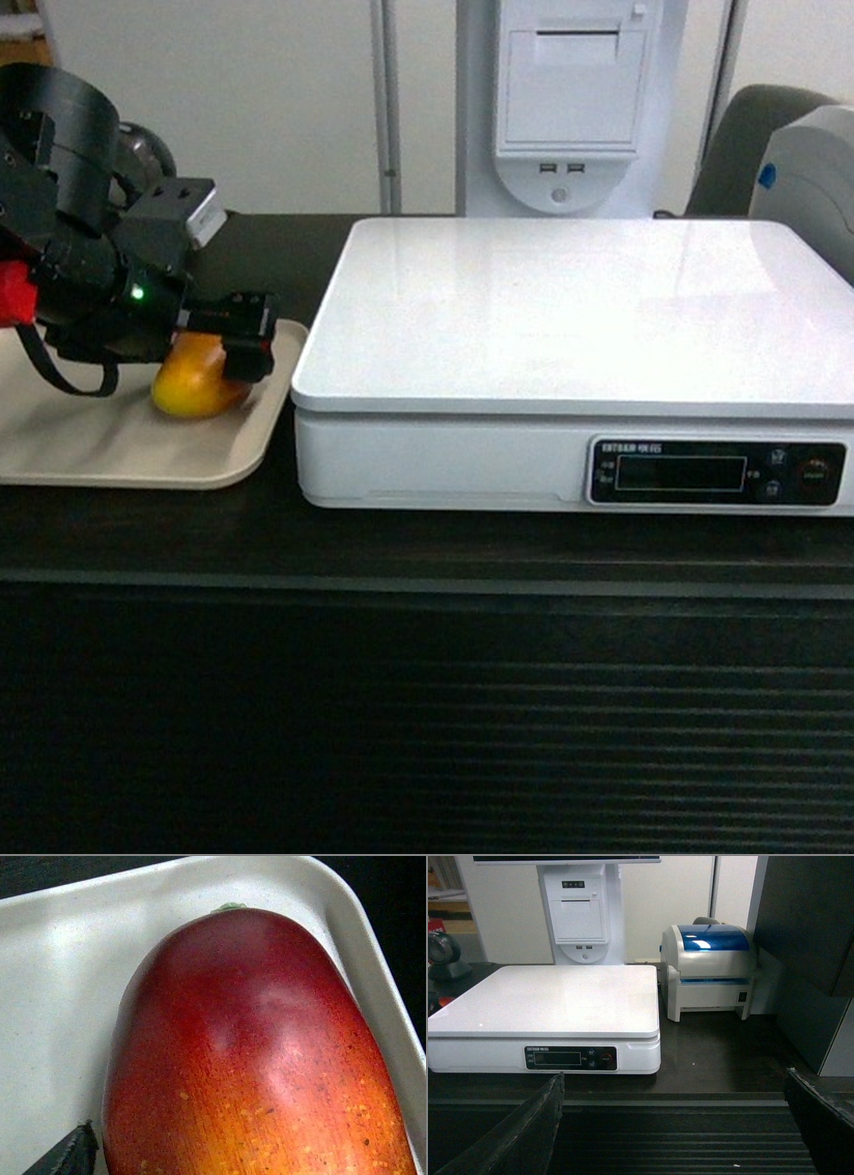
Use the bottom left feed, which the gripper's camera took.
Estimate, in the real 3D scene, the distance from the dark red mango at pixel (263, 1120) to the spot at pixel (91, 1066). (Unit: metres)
A straight line from the dark red mango at pixel (263, 1120) to the spot at pixel (91, 1066) would be 0.071 m long.
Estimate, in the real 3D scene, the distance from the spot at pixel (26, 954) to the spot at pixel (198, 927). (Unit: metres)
A straight line from the spot at pixel (26, 954) to the spot at pixel (198, 927) would be 0.073 m long.
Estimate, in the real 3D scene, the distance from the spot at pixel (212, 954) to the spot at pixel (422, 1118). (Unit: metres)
A straight line from the spot at pixel (212, 954) to the spot at pixel (422, 1118) would be 0.076 m long.
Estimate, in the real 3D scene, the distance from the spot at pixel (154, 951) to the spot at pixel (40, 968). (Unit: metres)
A straight line from the spot at pixel (154, 951) to the spot at pixel (40, 968) would be 0.058 m long.
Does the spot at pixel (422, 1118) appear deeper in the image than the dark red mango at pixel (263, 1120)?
Yes
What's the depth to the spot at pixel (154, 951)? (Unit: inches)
The spot at pixel (154, 951) lies at roughly 3.7 in from the camera.
